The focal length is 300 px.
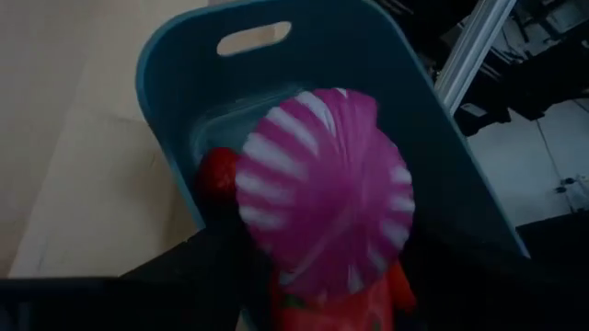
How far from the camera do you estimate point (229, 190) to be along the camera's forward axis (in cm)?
12.6

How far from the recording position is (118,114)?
130 millimetres

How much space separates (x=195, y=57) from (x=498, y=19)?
0.819ft

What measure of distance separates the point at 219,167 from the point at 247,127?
0.129 ft

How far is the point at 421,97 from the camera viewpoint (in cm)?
12.1

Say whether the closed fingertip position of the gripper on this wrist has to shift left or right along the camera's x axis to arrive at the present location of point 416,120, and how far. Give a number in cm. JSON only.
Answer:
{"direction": "right", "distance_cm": 4.2}

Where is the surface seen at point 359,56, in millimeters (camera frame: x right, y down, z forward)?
(29, -52, 139)

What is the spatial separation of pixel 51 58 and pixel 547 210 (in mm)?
2856

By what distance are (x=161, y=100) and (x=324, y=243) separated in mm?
77

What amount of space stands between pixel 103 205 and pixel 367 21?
130mm

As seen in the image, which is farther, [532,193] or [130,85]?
[532,193]

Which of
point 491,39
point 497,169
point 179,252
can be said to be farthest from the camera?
point 497,169

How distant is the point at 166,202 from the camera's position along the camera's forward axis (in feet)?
0.423

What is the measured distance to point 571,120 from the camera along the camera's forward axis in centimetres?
315.7

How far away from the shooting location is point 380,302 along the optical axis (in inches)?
4.07

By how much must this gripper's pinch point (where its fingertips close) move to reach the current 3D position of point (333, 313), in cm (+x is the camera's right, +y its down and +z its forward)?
(0.2, 2.8, -1.4)

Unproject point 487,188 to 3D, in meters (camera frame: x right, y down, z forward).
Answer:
(0.070, 0.008, 0.109)

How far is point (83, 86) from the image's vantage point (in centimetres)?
12.6

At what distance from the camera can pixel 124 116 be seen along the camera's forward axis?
0.432ft

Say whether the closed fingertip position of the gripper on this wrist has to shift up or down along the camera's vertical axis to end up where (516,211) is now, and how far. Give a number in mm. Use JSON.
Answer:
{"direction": "down", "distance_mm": 258}

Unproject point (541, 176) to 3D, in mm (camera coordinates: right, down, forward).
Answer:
(1936, 70, 2327)

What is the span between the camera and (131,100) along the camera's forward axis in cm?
13.6

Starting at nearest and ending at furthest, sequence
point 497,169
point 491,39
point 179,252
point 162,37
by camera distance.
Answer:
1. point 179,252
2. point 162,37
3. point 491,39
4. point 497,169

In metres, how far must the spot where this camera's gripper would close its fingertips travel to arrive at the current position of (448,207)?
0.059

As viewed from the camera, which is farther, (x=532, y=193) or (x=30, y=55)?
(x=532, y=193)

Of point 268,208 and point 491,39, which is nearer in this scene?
point 268,208

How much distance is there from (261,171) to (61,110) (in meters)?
0.100
